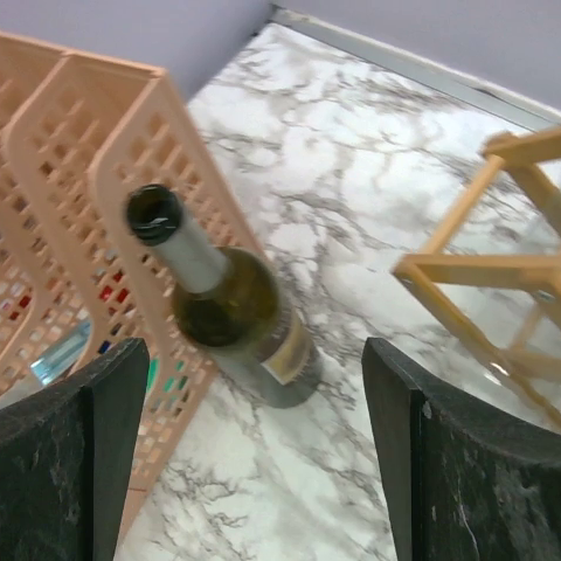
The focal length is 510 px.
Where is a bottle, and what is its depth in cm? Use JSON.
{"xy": [240, 321], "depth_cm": 30.8}
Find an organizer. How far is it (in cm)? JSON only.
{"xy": [22, 127], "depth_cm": 32.5}
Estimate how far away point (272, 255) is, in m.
0.553
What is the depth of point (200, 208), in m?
0.388
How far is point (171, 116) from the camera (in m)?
0.325
